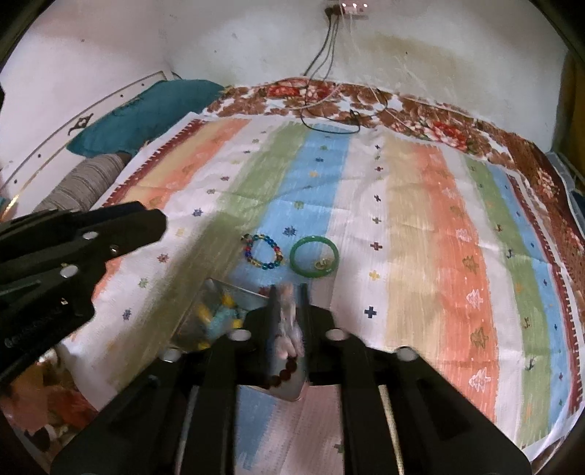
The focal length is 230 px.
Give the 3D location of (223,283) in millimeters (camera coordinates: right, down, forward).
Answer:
(-76, 49, 238)

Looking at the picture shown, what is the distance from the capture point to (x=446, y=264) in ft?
1.004

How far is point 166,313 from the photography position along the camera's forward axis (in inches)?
10.49

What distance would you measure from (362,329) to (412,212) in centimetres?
25.0

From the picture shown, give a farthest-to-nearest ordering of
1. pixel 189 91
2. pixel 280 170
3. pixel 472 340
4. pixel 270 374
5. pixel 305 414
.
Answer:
pixel 189 91, pixel 280 170, pixel 472 340, pixel 305 414, pixel 270 374

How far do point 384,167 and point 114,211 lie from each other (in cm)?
51.7

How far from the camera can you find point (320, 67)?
747mm

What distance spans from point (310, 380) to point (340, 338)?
0.76 inches

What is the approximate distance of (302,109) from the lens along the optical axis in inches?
28.24

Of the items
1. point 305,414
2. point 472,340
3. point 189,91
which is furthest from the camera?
point 189,91

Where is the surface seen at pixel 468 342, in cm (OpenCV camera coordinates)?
(24.9, 14.8, 21.9)

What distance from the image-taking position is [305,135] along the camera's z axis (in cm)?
59.4

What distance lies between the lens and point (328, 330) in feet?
0.265

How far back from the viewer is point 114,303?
0.878 feet

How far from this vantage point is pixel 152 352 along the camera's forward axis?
22.6 centimetres

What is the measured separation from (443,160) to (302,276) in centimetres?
54.8

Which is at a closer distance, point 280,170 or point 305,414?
point 305,414

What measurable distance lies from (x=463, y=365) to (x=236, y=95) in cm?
112.6

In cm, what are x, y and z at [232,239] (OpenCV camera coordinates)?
(-9.8, 0.2, 35.9)

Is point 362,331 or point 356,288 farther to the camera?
point 356,288

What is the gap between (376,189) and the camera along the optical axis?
0.421 metres

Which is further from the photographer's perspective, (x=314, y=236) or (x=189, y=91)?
(x=189, y=91)

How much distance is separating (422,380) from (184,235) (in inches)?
15.45
